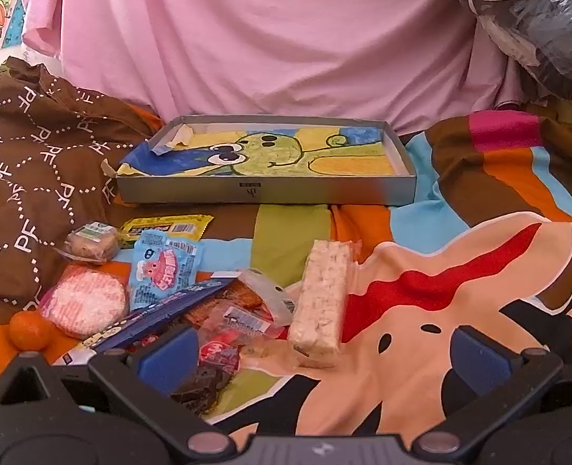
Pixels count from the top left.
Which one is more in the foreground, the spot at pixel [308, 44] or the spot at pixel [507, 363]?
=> the spot at pixel [507, 363]
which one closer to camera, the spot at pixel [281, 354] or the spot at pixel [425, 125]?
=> the spot at pixel [281, 354]
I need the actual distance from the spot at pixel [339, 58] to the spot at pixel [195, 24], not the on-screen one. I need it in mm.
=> 257 millimeters
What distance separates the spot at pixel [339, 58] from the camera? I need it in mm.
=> 592 millimeters
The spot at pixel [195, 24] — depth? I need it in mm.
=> 600 millimeters
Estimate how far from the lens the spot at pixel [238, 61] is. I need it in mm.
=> 612 millimeters
